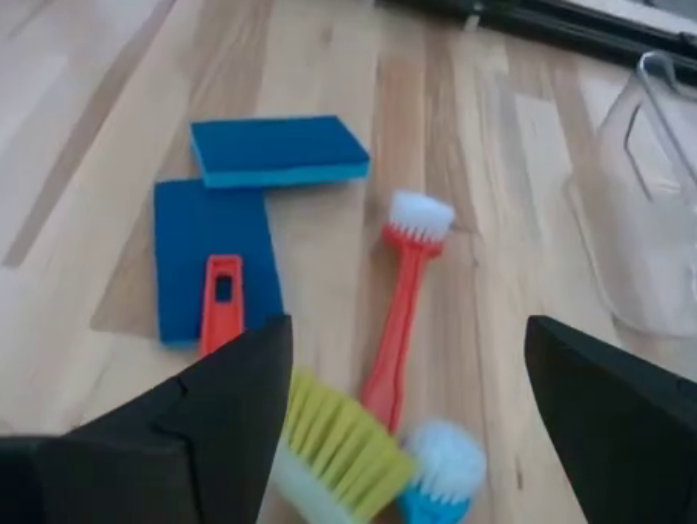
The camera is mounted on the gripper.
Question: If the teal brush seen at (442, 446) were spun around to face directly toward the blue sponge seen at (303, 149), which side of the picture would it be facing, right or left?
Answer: left

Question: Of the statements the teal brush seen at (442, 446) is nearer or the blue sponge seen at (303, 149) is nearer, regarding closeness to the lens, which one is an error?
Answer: the blue sponge is nearer

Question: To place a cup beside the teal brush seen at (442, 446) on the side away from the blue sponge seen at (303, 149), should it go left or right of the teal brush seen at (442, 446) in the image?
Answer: right

